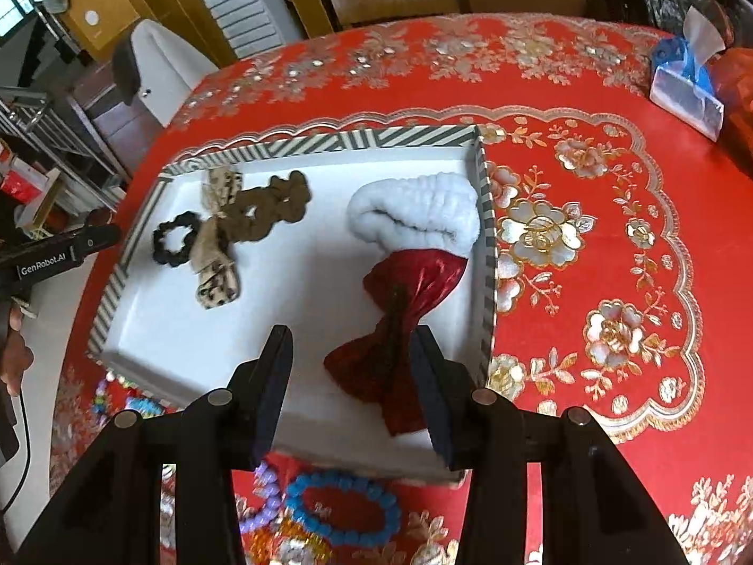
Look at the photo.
### What is the longest measurement of the fluffy white scrunchie?
Probably 8.2 cm.

